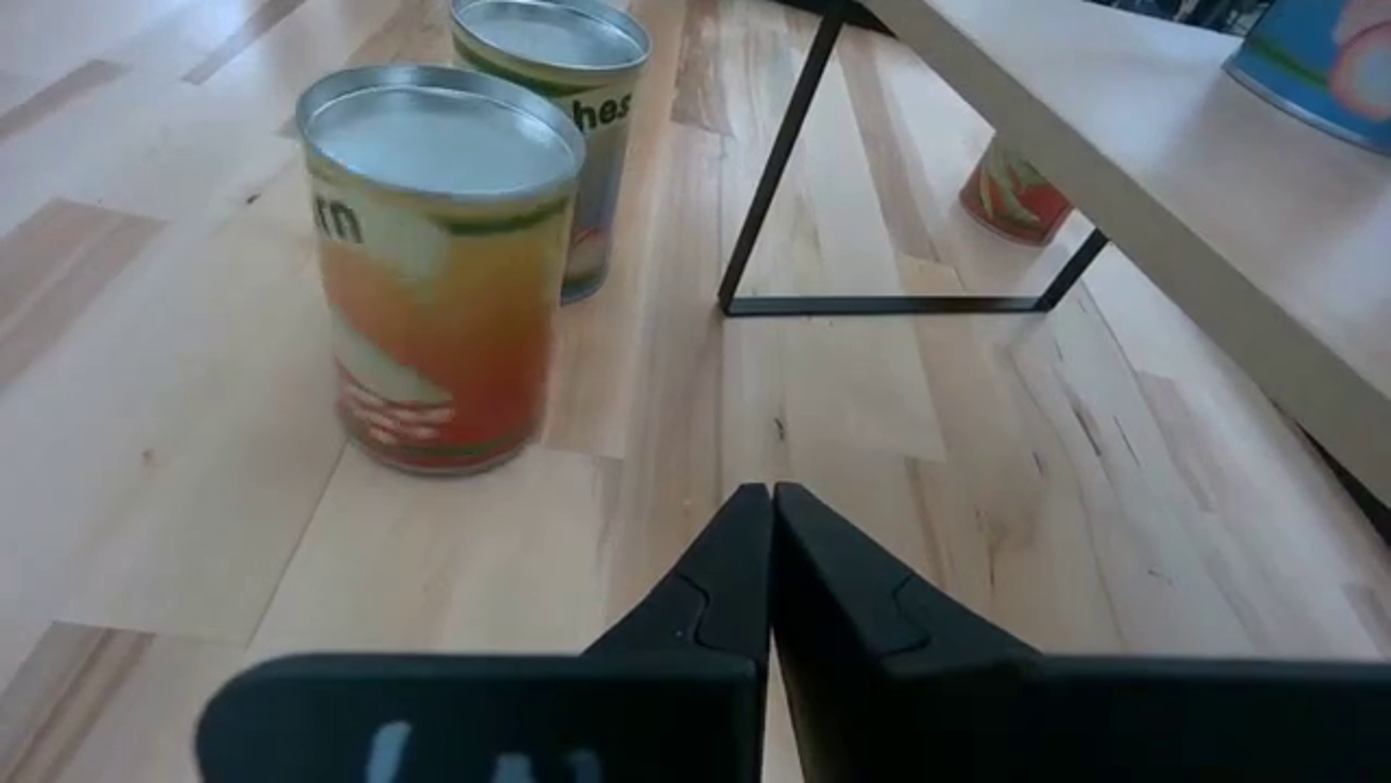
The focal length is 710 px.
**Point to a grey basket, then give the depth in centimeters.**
Grey basket not visible

**Find an orange can. Give the pixel, then the depth in centimeters.**
column 435, row 266, 16.6cm

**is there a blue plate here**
No

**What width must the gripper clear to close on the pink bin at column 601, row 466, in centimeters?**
Not in the image

